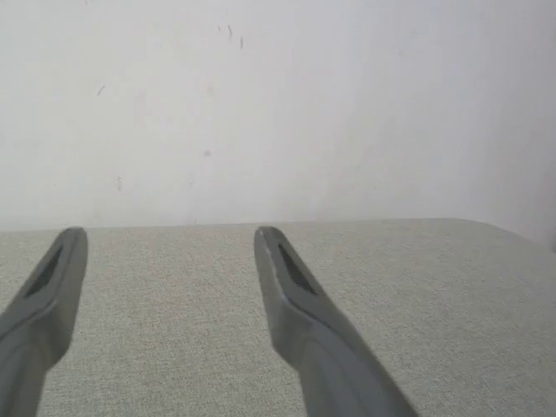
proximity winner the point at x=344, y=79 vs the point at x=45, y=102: The point at x=45, y=102
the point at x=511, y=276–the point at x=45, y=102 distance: 0.538 meters
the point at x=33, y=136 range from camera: 0.463 meters
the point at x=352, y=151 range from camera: 0.697 meters
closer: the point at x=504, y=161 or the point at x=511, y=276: The point at x=511, y=276
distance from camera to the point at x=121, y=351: 0.266 meters
